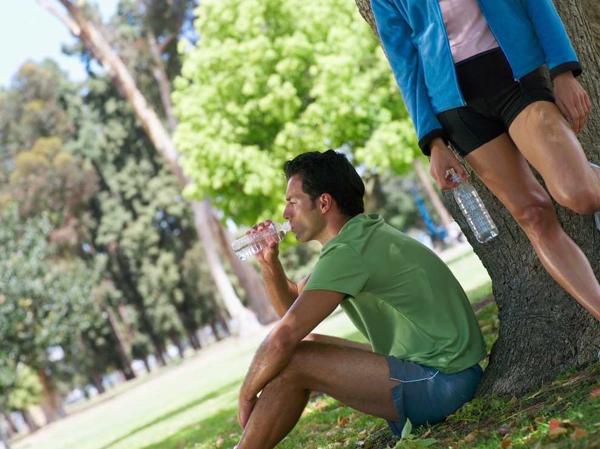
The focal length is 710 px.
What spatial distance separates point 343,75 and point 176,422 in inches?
491

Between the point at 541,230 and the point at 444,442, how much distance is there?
113cm

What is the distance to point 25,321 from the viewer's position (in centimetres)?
2788

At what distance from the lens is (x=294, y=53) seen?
21.7 metres

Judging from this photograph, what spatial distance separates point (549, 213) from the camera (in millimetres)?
3387

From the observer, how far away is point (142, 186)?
41.9 meters

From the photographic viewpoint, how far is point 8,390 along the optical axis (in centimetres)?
2500

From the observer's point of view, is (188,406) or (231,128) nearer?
(188,406)

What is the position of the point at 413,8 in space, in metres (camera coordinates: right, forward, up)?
(0.56, 3.48, 1.07)

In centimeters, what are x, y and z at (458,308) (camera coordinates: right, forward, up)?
(86, 383, -46)

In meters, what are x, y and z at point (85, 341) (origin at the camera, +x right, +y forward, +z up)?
(-13.22, 43.56, -7.23)

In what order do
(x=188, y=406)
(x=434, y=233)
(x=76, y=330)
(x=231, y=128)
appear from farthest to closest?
(x=434, y=233) > (x=76, y=330) > (x=231, y=128) > (x=188, y=406)

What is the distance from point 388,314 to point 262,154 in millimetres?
18014

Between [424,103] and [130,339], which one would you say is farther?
[130,339]

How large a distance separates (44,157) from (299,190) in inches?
1461

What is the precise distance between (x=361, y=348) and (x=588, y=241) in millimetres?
1413

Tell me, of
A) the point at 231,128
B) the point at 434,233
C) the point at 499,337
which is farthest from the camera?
the point at 434,233

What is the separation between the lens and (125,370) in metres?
45.1

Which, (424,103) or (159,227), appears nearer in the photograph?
(424,103)

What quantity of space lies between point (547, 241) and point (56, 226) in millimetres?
39574

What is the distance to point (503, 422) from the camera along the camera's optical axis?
11.2 ft

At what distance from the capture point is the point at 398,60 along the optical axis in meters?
3.65

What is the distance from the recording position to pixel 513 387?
12.6ft
